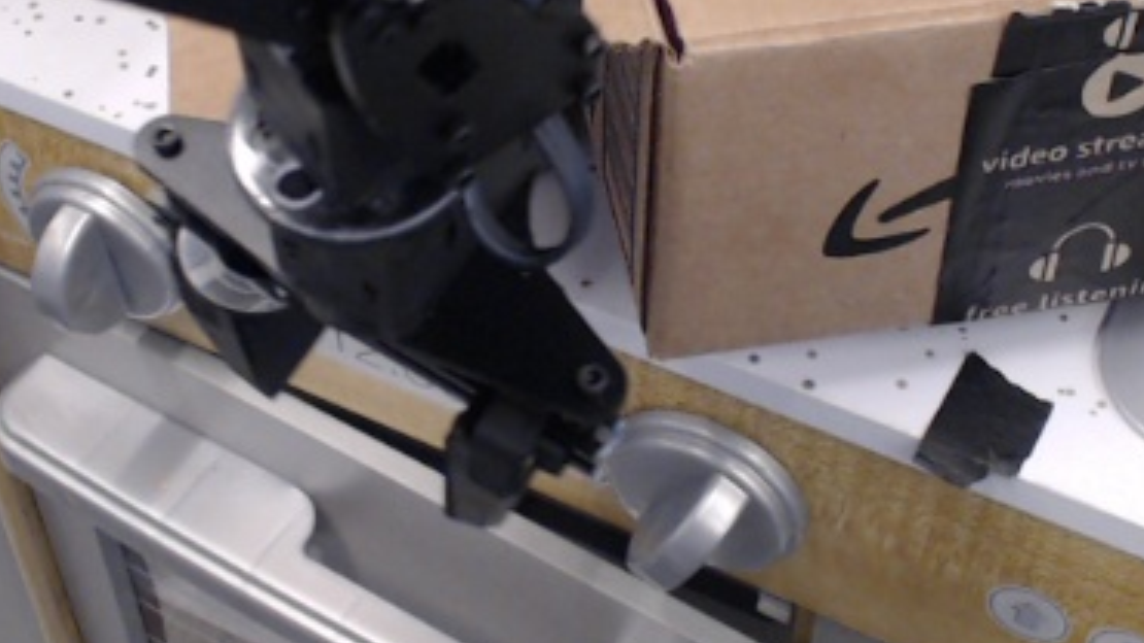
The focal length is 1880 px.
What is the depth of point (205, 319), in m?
0.366
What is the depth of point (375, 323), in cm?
32.2
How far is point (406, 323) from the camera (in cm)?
31.9
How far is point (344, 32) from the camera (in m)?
0.226
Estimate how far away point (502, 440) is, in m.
0.333
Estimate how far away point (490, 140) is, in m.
0.274
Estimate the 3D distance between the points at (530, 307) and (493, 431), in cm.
2.4
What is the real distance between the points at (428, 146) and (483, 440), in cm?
8.7
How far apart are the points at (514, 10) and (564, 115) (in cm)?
3.7
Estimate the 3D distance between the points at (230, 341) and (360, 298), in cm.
6.2
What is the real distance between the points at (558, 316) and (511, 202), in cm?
2.4
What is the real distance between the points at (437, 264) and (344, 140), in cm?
5.8
